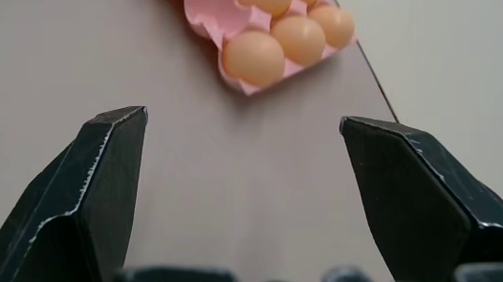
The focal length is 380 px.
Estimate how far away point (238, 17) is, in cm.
26.8
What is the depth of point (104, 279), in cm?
6.5
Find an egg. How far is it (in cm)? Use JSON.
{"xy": [253, 56], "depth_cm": 23.8}
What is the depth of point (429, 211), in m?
0.065
